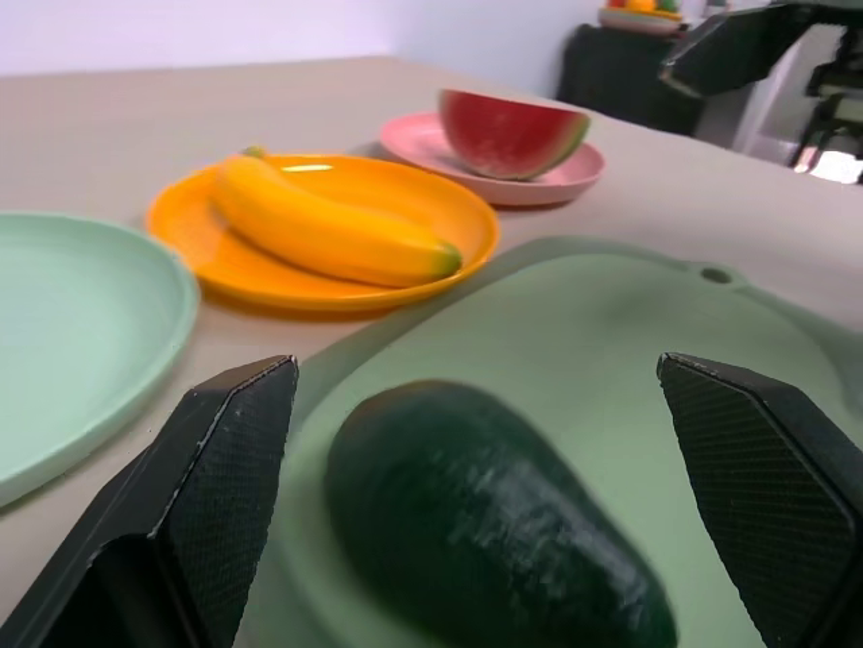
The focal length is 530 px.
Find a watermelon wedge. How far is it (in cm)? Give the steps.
Position in the image: (504, 141)
Opposite edges: (444, 128), (574, 151)
Size in pixels = √((574 − 444)² + (151 − 128)²) = 132 px
Actual size ≈ 10.0 cm
Depth = focal length × actual size / size in pixels = 530 × 10.0 / 132 = 40.2 cm
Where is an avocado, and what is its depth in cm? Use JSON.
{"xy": [465, 525], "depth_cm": 10.6}
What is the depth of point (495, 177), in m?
0.409
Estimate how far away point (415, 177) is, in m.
0.354
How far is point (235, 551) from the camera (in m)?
0.072
